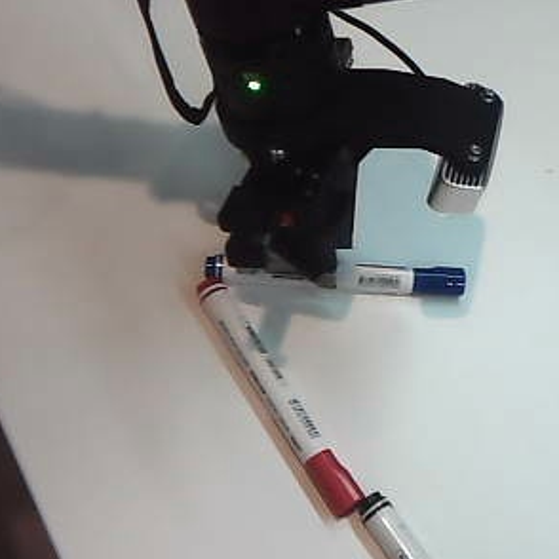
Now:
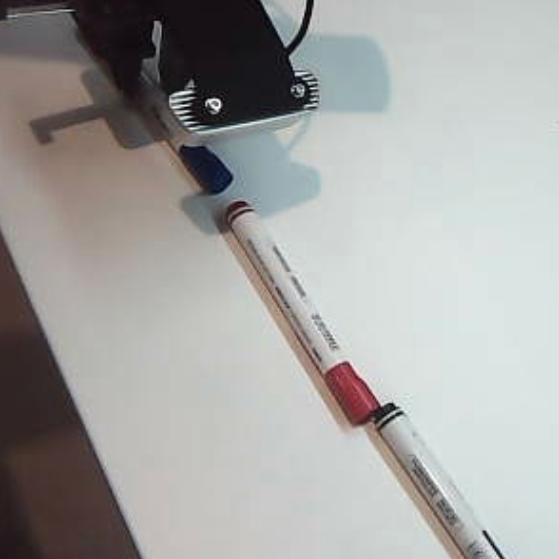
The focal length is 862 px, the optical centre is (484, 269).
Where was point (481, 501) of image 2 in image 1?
out of view
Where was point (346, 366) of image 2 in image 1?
[328, 453]
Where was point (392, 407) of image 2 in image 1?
[378, 497]
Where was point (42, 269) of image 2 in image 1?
[2, 365]
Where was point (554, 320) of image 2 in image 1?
[548, 387]
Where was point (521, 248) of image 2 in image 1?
[512, 310]
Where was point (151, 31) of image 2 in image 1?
moved
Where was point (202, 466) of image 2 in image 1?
out of view
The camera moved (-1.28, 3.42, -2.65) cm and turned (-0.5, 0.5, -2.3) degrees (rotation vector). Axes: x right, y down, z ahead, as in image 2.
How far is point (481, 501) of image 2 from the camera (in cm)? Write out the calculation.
Same point in image 1: out of view, so can't triangulate
Depth ≈ 45.4 cm
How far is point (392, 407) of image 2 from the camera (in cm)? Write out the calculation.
Same point in image 1: (378, 497)
Lens distortion: small
With the camera's turn undone = (378, 497) rotated by (0.5, -0.5, 2.3) degrees = (362, 485)
Disparity in y = 485 - 407 = 78 px
Pixels from centre = 485 - 269 = 216 px
Depth = (focal length * move down - pixels from centre * move ahead) / disparity = (862 * 3.42 - 216 * (-2.65)) / 78 = (2948.04 - (-572.4)) / 78 = 3520.44 / 78 = 45.1 cm
